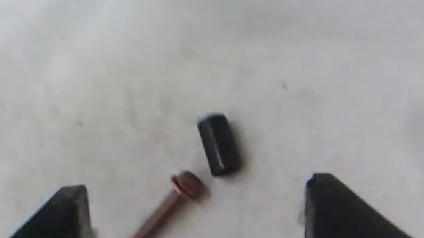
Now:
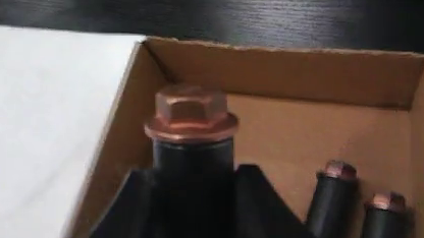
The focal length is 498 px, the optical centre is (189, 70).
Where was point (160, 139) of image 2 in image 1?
moved
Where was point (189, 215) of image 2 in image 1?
moved
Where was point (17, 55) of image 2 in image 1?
out of view
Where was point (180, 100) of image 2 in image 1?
moved
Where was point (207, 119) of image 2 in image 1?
moved
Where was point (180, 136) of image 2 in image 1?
moved
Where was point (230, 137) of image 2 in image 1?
moved
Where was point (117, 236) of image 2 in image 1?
on the gripper
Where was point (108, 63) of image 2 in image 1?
out of view
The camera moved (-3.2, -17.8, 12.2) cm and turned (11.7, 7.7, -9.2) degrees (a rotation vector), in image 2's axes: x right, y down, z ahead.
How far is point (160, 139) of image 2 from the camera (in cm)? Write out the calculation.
Same point in image 1: it moved, so can't triangulate
Depth by eye ≈ 10.4 cm
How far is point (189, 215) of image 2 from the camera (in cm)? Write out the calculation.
Same point in image 1: it moved, so can't triangulate
Depth by eye ≈ 10.4 cm
